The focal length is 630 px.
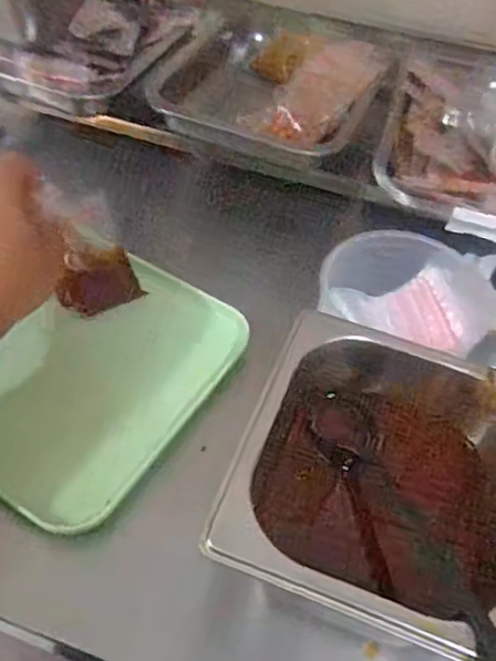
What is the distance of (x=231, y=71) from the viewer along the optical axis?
0.65 m

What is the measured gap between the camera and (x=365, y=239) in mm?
470

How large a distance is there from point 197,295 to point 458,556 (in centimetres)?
27.6

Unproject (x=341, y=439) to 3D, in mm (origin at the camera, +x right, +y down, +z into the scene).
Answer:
(57, 66, 387)

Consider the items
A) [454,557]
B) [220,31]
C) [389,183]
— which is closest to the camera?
[454,557]

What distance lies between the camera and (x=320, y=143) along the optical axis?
552 millimetres

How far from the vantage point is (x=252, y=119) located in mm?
581

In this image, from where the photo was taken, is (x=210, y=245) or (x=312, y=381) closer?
(x=312, y=381)

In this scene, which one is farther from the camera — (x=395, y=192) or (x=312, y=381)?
(x=395, y=192)

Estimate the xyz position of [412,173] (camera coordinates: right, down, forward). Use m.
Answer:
(0.140, -0.134, 0.535)

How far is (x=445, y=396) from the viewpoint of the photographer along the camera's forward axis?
386 millimetres

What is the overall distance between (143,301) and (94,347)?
0.06m

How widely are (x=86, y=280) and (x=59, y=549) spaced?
0.20 meters

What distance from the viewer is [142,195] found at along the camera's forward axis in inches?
21.90

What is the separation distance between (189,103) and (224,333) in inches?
9.44

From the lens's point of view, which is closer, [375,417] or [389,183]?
[375,417]

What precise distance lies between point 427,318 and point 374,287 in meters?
0.05

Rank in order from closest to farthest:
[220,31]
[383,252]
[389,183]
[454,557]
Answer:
[454,557]
[383,252]
[389,183]
[220,31]

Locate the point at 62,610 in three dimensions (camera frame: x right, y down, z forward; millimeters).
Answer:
(-122, 184, 417)

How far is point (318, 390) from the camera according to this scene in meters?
0.39

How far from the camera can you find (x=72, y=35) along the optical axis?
1.981 feet

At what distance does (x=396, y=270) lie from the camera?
48.7 centimetres

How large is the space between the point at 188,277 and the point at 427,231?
0.669 ft
